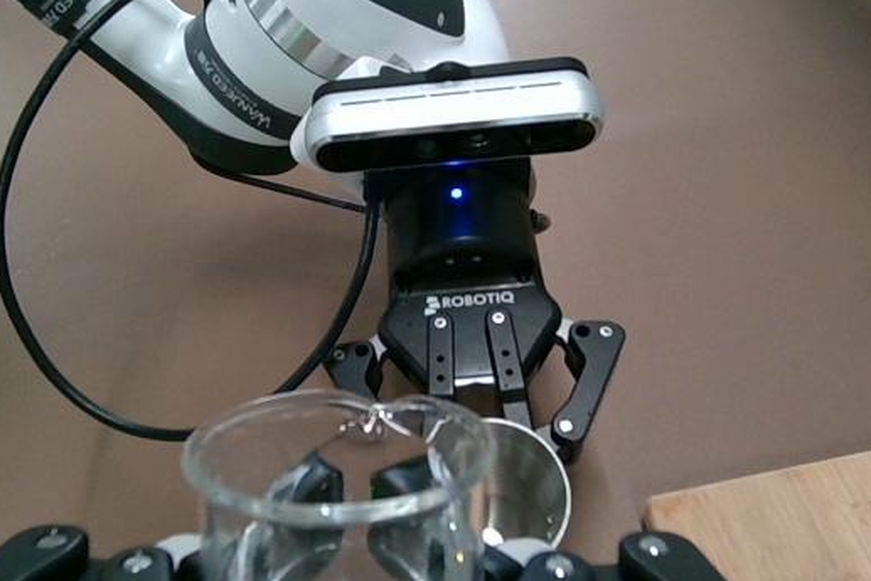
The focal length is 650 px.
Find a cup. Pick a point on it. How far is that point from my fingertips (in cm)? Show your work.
Where the fingertips would meet: at (370, 502), depth ≈ 16.4 cm
Cup: at (339, 544), depth ≈ 11.4 cm
Ahead = object depth - fingertip depth = 11.4 - 16.4 = -5.0 cm
Right of the fingertips ≈ -0.2 cm
Down from the fingertips ≈ -1.0 cm
Total distance = √(ahead² + right² + down²) = √((-5.0)² + (-0.2)² + (-1.0)²) = 5.1 cm
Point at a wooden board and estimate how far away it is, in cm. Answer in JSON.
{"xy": [831, 541], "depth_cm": 27.5}
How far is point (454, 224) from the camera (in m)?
0.230
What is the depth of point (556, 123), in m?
0.196
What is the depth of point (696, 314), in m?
0.387
